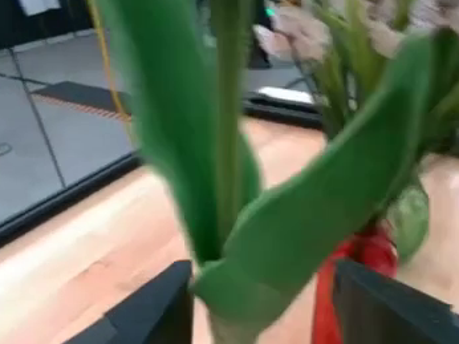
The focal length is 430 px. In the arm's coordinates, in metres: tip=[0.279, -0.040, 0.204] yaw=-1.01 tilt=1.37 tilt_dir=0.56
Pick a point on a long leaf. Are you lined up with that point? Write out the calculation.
Long leaf: at (177, 105)
Spot straight below the gripper: (259, 282)
Offset right in the image ~ -0.021 m
Offset up in the image ~ 0.008 m
Image right, in the arm's axes = (cos(yaw), sin(yaw)) = (cos(-1.01), sin(-1.01)) = (0.532, -0.847)
Image up, in the arm's axes = (-sin(yaw), cos(yaw)) = (0.847, 0.532)
Move = offset right * image right + offset up * image up = -0.021 * (0.532, -0.847) + 0.008 * (0.847, 0.532) = (-0.004, 0.022) m
New position = tip + move = (0.279, -0.040) + (-0.004, 0.022) = (0.275, -0.018) m
Length of the move = sqrt((-0.004)**2 + 0.022**2) = 0.022 m
Lined up (within 0.02 m)? 0.022 >= 0.02, so no
